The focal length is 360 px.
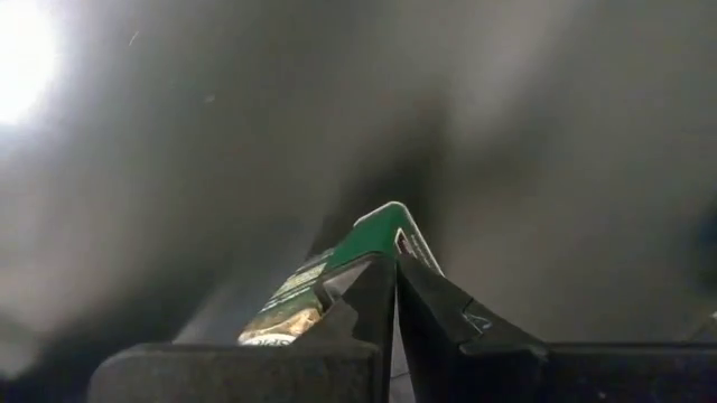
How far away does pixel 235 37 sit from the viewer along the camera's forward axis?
0.198 meters

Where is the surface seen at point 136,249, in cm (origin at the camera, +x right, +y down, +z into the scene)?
(-15.5, 3.0, 24.7)

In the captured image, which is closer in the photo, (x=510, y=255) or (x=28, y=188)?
(x=510, y=255)

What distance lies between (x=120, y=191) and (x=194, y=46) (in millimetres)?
109

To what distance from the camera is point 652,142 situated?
174mm

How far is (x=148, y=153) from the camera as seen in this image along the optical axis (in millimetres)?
226

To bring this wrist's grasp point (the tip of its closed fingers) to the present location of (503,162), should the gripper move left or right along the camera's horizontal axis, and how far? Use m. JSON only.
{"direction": "right", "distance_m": 0.064}

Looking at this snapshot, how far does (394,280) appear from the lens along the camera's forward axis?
8.8 centimetres

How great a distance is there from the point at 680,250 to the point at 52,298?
411 mm

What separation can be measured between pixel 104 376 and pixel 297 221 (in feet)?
0.606

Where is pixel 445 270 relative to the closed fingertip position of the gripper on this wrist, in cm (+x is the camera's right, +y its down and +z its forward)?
(3.8, 1.9, 10.0)

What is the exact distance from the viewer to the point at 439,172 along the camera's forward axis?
19.6 centimetres

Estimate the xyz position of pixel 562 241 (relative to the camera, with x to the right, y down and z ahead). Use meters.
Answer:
(0.108, 0.019, 0.193)

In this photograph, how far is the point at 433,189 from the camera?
0.653 ft

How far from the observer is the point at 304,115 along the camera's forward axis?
7.96 inches

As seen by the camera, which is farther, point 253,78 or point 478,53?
point 253,78

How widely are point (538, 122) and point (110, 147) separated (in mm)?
255

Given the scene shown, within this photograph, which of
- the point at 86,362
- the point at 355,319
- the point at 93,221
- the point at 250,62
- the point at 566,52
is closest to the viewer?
the point at 355,319

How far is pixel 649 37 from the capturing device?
0.164m

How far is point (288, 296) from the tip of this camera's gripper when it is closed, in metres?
0.071

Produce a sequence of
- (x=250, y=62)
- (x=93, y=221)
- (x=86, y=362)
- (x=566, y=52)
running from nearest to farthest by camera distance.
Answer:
(x=566, y=52) → (x=250, y=62) → (x=93, y=221) → (x=86, y=362)

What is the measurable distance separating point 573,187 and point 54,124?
31.6 centimetres

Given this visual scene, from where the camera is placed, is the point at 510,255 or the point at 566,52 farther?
the point at 510,255

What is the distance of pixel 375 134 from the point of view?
0.648ft

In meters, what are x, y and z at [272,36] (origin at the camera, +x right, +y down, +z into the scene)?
(-0.048, -0.091, 0.194)

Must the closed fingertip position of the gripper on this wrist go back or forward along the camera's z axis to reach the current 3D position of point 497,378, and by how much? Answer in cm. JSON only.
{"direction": "back", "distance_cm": 6.5}
